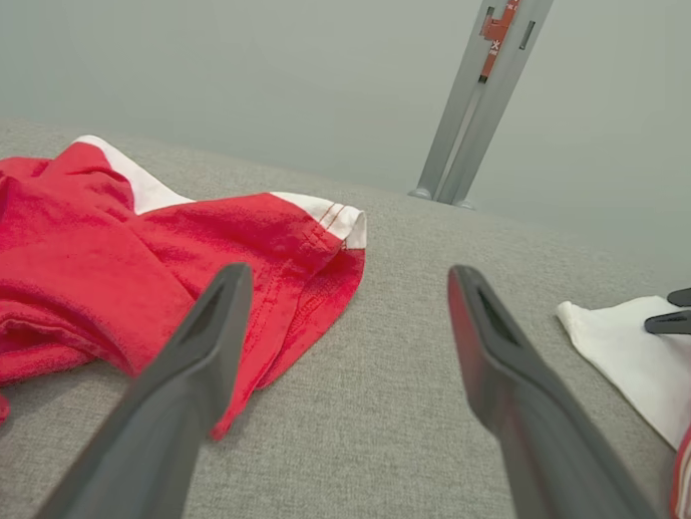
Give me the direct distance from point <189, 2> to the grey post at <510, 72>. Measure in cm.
42.8 centimetres
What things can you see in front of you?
Red and white cloth, white fabric, grey surface, metal post, gripper fingers
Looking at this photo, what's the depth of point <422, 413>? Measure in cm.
22.7 centimetres
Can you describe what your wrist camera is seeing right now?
My two grey gripper fingers are open over a grey, fabric-like surface, with a crumpled red cloth with white edging on the left. On the right, a dark gripper-like tip is touching a piece of white fabric. Behind the surface there is a plain pale wall and a grey metal post with an orange-red label on it.
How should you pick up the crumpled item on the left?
Pinch a raised fold or edge and lift gently
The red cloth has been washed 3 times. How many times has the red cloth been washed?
3 times
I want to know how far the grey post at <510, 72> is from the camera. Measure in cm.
65.4 centimetres
